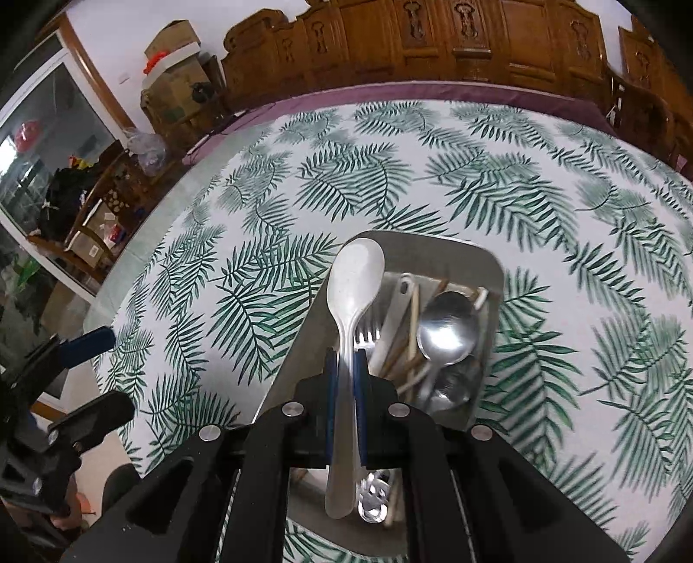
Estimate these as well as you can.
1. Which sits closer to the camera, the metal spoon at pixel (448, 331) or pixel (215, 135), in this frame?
The metal spoon at pixel (448, 331).
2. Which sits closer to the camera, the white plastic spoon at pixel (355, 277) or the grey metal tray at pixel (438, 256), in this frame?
The white plastic spoon.
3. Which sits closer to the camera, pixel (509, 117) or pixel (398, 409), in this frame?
Pixel (398, 409).
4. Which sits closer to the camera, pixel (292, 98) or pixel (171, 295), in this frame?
Pixel (171, 295).
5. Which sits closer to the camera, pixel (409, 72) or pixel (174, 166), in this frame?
Pixel (409, 72).
